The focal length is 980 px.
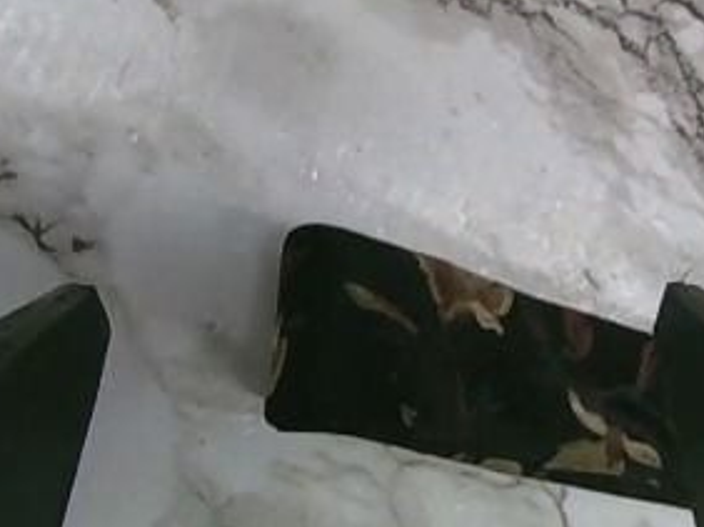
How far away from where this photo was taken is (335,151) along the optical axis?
0.200 m

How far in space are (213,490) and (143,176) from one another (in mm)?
64

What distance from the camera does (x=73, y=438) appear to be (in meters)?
0.142

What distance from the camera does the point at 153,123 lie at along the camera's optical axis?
0.188 m

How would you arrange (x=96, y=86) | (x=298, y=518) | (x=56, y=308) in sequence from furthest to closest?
(x=298, y=518) → (x=96, y=86) → (x=56, y=308)

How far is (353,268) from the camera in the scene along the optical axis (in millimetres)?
171

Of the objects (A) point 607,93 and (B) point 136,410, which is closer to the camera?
(B) point 136,410

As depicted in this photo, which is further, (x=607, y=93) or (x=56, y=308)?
(x=607, y=93)

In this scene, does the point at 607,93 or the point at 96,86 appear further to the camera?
the point at 607,93

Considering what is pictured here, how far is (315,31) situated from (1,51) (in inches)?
2.33

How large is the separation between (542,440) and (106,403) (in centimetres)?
8.4

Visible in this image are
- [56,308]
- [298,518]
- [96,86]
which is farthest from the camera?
[298,518]

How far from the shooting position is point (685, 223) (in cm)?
22.9

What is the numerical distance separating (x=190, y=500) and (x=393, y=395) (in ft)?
0.170

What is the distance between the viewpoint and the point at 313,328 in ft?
0.556

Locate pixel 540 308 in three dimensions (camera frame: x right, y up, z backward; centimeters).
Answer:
(3.8, -0.9, -19.5)

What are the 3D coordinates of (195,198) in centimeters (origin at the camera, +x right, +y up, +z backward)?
(-3.0, 1.3, -19.2)

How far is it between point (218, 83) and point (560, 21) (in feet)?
0.256

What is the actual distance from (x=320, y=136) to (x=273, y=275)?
30 millimetres

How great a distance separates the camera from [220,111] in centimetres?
19.2

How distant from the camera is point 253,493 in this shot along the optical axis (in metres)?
0.202

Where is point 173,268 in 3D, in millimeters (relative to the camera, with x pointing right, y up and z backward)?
(-34, -1, -193)

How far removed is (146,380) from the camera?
0.193 metres
